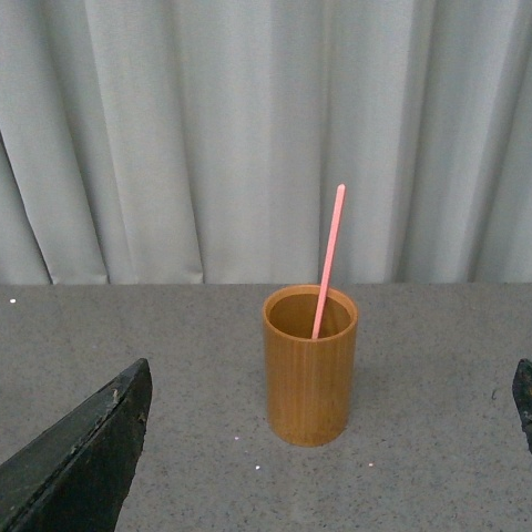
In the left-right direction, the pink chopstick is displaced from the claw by 41 mm right.
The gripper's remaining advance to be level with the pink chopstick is 307 mm.
